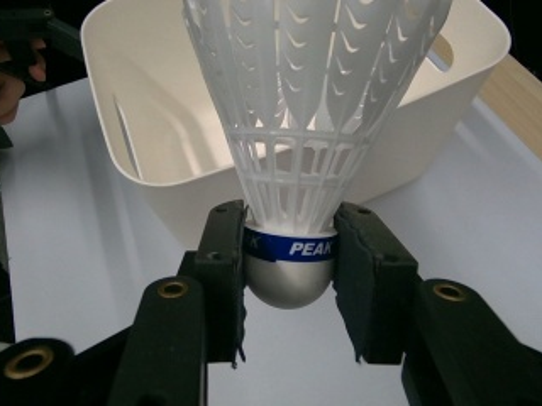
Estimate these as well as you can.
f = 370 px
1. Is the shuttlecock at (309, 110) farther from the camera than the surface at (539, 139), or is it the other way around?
the surface at (539, 139)
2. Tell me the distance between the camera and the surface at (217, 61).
about 6.4 centimeters
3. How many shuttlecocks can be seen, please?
There is one shuttlecock.
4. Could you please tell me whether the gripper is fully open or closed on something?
The gripper is closed on a shuttlecock.
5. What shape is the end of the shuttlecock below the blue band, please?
Rounded, like a dome
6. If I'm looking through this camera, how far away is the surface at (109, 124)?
about 22.1 centimeters
